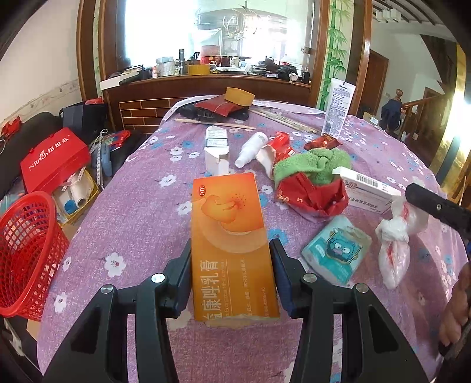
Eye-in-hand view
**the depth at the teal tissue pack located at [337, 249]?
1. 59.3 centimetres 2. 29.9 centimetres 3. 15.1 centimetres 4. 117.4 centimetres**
3

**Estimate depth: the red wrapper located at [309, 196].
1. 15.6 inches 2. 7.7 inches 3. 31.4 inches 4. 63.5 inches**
2

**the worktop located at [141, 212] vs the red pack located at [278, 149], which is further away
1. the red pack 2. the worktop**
1

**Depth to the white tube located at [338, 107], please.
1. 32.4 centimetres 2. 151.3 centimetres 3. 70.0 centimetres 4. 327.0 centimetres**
1

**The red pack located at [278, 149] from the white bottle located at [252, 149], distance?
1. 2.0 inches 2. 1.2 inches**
1

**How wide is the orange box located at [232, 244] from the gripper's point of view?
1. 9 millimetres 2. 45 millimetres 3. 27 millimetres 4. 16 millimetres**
2

